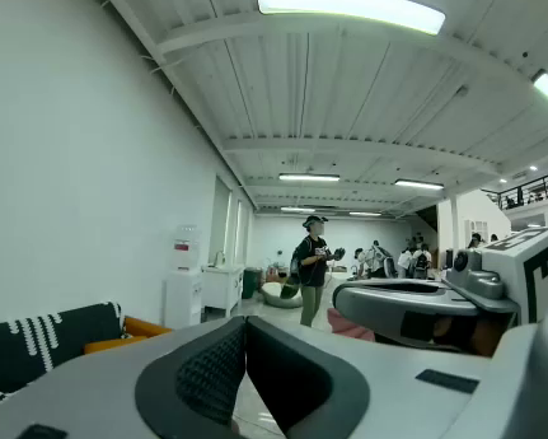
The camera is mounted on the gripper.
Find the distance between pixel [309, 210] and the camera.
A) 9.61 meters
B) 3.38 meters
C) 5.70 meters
C) 5.70 meters
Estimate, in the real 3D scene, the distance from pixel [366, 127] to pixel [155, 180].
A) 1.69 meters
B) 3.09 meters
B) 3.09 meters
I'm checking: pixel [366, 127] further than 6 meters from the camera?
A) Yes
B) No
B) No
